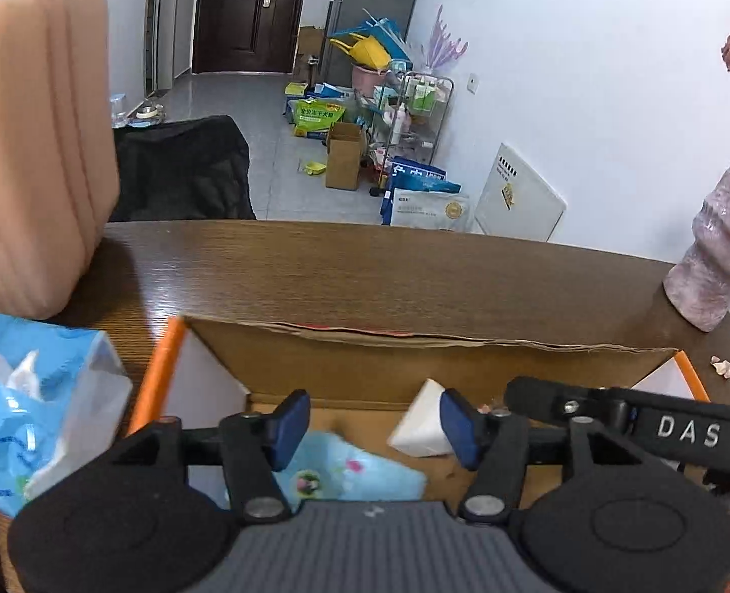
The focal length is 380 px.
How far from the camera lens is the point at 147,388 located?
0.419ft

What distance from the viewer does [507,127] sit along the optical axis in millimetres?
1193

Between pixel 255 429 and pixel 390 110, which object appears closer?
pixel 255 429

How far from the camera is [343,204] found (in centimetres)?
180.1

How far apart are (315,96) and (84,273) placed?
8.329ft

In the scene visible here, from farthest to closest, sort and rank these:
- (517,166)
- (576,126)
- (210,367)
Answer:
(517,166), (576,126), (210,367)

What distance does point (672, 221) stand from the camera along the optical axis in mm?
587

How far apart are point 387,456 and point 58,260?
0.784 ft

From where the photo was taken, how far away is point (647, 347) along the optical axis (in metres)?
0.316

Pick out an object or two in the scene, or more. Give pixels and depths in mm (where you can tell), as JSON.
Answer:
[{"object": "crinkled glossy plastic bag", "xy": [40, 412]}, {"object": "cardboard box", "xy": [428, 366], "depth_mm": 191}, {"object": "table", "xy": [378, 270], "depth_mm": 317}, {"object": "vase", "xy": [726, 250]}]

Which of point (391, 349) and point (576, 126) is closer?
point (391, 349)

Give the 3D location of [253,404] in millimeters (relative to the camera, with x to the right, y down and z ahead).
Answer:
(-64, 61, 202)

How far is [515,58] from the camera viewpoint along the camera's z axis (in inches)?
43.02

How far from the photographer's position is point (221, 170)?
0.815 metres

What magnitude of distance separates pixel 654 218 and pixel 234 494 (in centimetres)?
90.4

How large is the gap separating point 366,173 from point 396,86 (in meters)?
0.506

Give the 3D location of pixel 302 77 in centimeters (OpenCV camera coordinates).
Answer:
(-62.4, -215.5, 323.9)

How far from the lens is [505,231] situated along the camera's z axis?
3.942 feet
